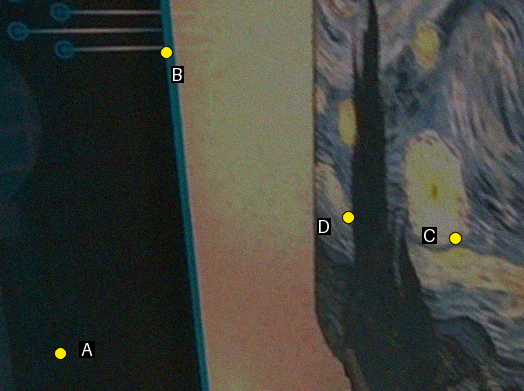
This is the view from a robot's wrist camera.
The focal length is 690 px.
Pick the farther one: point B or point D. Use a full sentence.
When point B and point D are compared by camera distance, the farther is point B.
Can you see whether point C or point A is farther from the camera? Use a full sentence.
Between point C and point A, the greater distance from the camera belongs to point A.
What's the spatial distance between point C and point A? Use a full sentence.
A string stretched from point C to point A would measure 25.6 inches.
